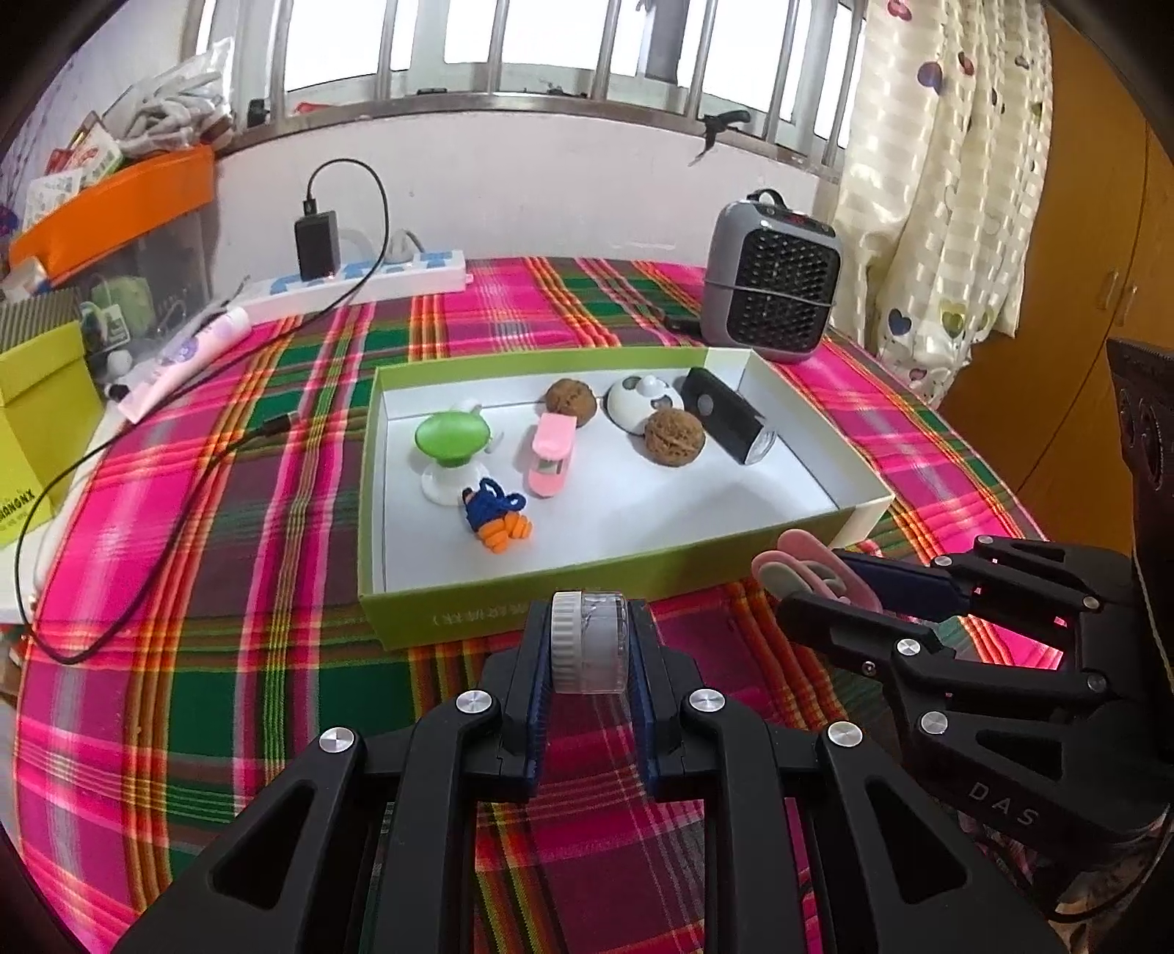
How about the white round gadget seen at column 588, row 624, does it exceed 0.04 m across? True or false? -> false
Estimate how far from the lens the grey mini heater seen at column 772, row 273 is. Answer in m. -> about 0.293 m
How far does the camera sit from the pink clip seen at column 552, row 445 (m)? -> about 0.199 m
